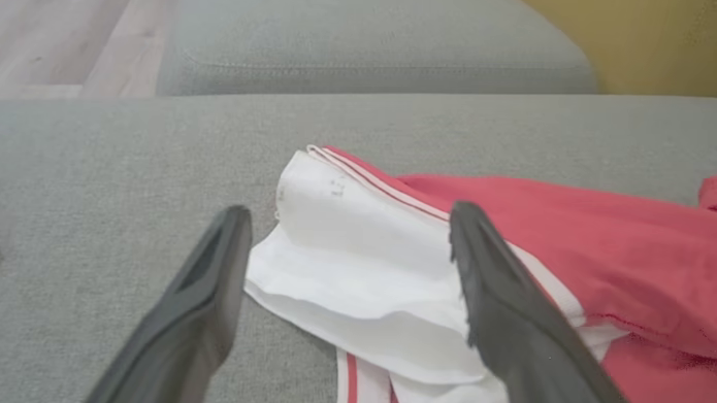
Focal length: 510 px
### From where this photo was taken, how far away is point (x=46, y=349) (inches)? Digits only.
8.1

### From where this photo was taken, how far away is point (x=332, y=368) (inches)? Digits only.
8.3

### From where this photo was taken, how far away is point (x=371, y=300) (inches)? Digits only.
8.4

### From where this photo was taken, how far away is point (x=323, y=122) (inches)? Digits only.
15.0

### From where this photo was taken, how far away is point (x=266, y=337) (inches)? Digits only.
8.6

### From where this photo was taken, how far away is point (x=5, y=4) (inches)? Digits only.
59.9

